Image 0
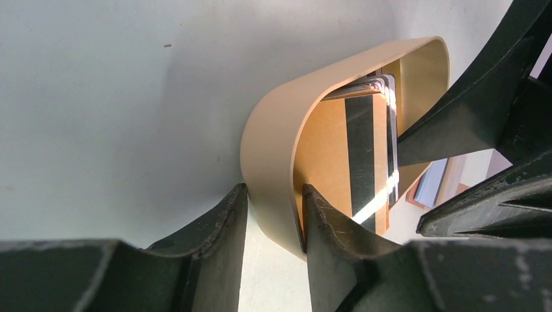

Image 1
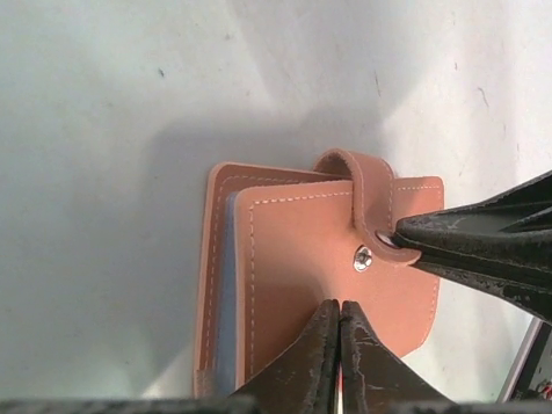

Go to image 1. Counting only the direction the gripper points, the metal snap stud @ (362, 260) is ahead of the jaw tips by 2 cm.
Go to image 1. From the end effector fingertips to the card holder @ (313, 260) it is 2 cm.
